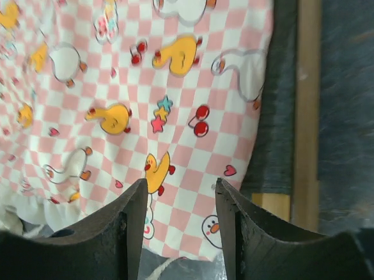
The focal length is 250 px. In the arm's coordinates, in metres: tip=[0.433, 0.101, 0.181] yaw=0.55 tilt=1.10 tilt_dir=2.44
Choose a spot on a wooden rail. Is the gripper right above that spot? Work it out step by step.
Wooden rail: at (308, 96)
Spot straight below the gripper: (211, 184)
Error right in the picture ≈ 0.069 m
Error up in the picture ≈ 0.057 m
Picture right, in the arm's axes = (cos(yaw), sin(yaw)) = (cos(0.55), sin(0.55)) = (0.853, 0.523)
Picture up, in the arm's axes = (-sin(yaw), cos(yaw)) = (-0.523, 0.853)
Move = error right · picture right + error up · picture up = 0.069 · (0.853, 0.523) + 0.057 · (-0.523, 0.853) = (0.029, 0.085) m
Target = tip + move = (0.433, 0.101) + (0.029, 0.085) = (0.462, 0.186) m
Length of the move = √(0.029² + 0.085²) = 0.090 m
Lined up (within 0.02 m)? 0.090 ≥ 0.02, so no
